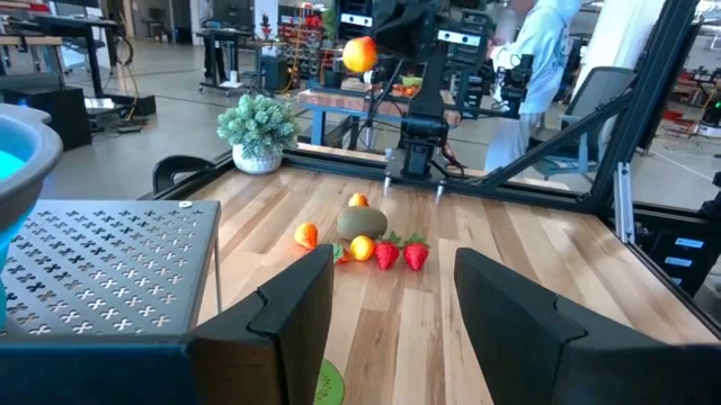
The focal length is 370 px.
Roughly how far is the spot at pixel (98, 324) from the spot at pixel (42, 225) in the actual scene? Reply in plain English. A straight line from the spot at pixel (98, 324) to the spot at pixel (42, 225) would be 4.6 in long.
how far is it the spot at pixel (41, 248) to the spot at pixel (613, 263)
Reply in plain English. In the real scene, the spot at pixel (41, 248) and the spot at pixel (613, 263) are separated by 26.5 in, point to point.
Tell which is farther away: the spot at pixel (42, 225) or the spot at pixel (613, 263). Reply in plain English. Comparing how far the spot at pixel (42, 225) and the spot at pixel (613, 263) are from the camera, the farther is the spot at pixel (613, 263).
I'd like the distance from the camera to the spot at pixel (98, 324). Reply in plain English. Measured from the camera, the spot at pixel (98, 324) is 6.6 in away.
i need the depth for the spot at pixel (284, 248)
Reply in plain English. From the viewpoint of this photo, the spot at pixel (284, 248) is 19.7 in away.
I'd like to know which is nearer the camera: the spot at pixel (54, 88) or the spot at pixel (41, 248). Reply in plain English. Looking at the spot at pixel (54, 88) and the spot at pixel (41, 248), what sits nearer the lens is the spot at pixel (41, 248).
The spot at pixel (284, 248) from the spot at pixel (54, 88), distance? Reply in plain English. distance from the spot at pixel (284, 248) to the spot at pixel (54, 88) is roughly 149.0 in
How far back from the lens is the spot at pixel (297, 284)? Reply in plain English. In this image, the depth of the spot at pixel (297, 284) is roughly 3.1 in.
